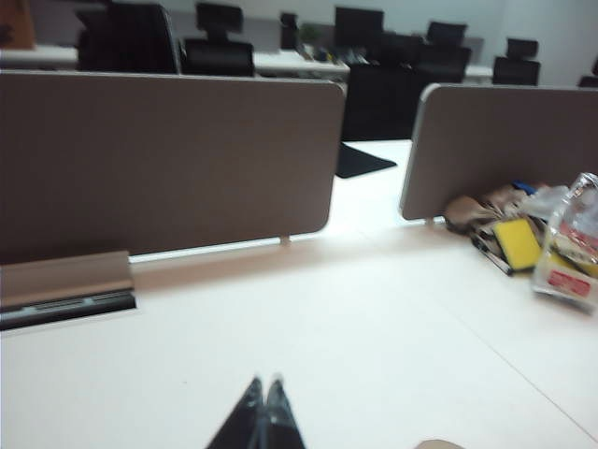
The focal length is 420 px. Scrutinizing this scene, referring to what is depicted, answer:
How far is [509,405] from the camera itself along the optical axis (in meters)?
0.588

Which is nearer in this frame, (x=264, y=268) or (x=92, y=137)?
(x=92, y=137)

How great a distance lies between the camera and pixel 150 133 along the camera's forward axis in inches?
27.70

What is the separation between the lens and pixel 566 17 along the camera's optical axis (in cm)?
439.9

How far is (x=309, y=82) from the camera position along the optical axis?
0.782 m

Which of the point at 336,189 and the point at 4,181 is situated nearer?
the point at 4,181

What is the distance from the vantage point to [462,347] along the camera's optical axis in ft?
2.250

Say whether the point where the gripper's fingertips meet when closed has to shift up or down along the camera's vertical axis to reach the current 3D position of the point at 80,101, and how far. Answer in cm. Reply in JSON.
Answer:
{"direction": "up", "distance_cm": 22.4}

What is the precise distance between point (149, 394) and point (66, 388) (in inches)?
4.11

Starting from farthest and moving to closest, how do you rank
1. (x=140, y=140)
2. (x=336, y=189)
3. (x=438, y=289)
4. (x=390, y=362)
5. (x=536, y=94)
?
1. (x=336, y=189)
2. (x=536, y=94)
3. (x=438, y=289)
4. (x=140, y=140)
5. (x=390, y=362)

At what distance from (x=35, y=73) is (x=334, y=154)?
0.524 metres

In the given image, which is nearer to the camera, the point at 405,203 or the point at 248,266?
the point at 248,266

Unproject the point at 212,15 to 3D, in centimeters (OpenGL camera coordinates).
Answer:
(-62.5, 139.1, -282.3)

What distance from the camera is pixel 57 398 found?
1.737ft

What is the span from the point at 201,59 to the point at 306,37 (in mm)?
1624

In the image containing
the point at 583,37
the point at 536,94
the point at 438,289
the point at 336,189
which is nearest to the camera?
the point at 438,289

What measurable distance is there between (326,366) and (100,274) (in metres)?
0.425

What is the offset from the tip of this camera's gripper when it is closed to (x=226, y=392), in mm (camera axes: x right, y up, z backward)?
(-97, -182, -467)

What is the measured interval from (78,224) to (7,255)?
0.391 ft

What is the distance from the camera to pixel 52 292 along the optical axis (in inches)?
28.19

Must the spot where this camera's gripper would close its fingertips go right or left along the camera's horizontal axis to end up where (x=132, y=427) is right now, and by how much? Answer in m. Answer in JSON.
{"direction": "left", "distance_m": 0.197}

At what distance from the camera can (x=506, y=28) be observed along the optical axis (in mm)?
4703

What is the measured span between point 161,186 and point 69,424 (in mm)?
395

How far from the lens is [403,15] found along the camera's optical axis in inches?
171.80

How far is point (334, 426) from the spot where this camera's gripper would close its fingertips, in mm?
488

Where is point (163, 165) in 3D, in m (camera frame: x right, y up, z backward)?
(-0.249, 0.105, -0.736)

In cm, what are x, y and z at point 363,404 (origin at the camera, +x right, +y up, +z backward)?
(7.4, -23.8, -56.5)
